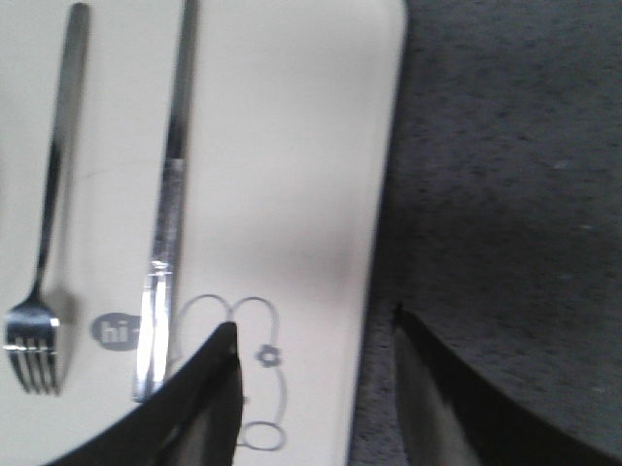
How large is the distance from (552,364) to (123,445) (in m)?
0.210

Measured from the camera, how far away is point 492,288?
22.2 centimetres

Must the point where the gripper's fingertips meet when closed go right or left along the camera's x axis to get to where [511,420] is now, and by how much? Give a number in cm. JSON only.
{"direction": "right", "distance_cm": 2.7}

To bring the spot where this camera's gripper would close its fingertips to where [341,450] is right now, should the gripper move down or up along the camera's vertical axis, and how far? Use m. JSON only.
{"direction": "down", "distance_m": 0.074}

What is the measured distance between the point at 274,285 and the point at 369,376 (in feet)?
0.201

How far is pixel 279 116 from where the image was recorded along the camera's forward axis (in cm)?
22.5

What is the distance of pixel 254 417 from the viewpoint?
227 millimetres

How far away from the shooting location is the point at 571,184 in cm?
22.1

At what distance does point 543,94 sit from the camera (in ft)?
0.726

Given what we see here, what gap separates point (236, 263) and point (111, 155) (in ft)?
0.258

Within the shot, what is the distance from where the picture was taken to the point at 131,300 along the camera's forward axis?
9.04 inches

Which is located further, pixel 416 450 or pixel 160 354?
pixel 160 354

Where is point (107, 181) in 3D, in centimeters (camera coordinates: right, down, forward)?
(-9.5, -1.9, 22.9)

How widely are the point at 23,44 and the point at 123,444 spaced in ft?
0.744

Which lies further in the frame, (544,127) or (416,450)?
(544,127)

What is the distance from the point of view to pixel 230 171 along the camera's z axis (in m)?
0.227

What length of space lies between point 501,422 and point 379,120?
0.554ft

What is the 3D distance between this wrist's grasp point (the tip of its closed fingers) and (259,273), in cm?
11.3

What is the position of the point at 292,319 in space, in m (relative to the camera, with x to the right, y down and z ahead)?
(-0.007, 0.046, 0.225)

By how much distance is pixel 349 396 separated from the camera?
0.222 m

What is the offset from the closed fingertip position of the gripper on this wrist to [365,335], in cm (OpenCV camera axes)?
(2.4, 2.1, 10.8)

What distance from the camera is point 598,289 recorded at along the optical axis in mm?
220

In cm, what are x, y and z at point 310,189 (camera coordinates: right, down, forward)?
(0.1, -1.5, 22.5)
